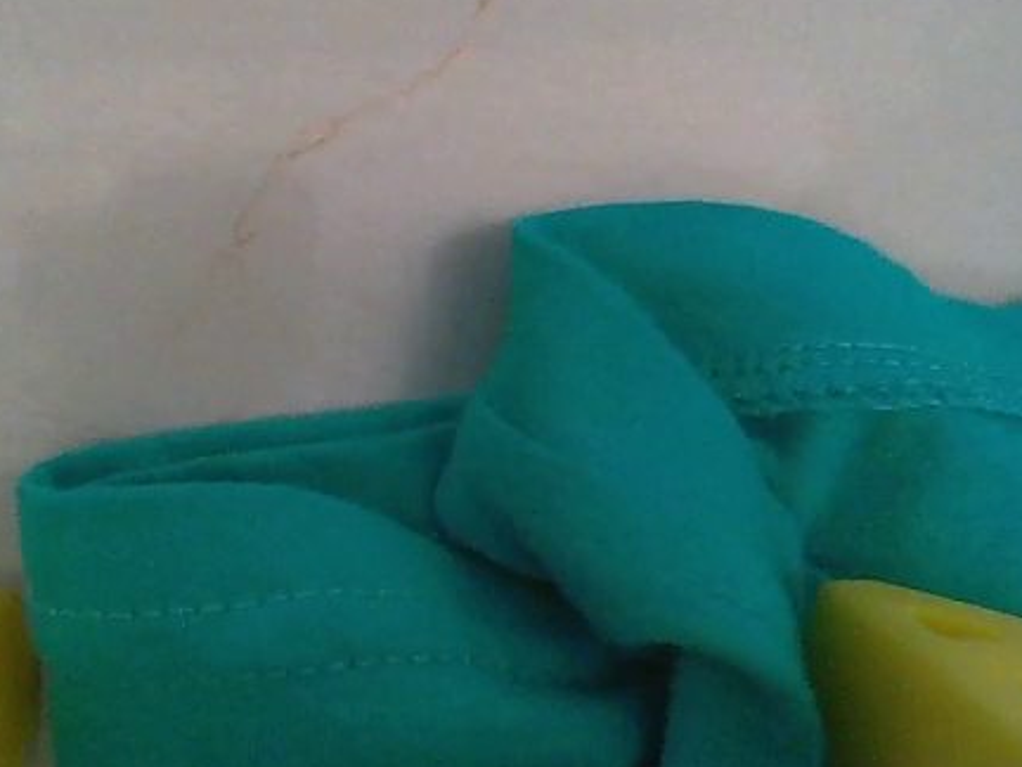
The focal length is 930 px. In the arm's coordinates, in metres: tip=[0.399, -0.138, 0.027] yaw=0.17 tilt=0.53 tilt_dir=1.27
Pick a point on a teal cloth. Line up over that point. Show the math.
Teal cloth: pixel (490, 619)
Going straight down, the gripper lands at: (416, 631)
Offset right in the image ≈ 0.005 m
Offset up in the image ≈ 0.003 m
Image right, in the arm's axes = (cos(yaw), sin(yaw)) = (cos(0.17), sin(0.17)) = (0.986, 0.169)
Image up, in the arm's axes = (-sin(yaw), cos(yaw)) = (-0.169, 0.986)
Move = offset right * image right + offset up * image up = 0.005 * (0.986, 0.169) + 0.003 * (-0.169, 0.986) = (0.004, 0.004) m
New position = tip + move = (0.399, -0.138) + (0.004, 0.004) = (0.403, -0.134) m
Distance to move = sqrt(0.004^2 + 0.004^2) = 0.006 m
Lined up before the move (within 0.02 m)? 0.006 < 0.02, so yes
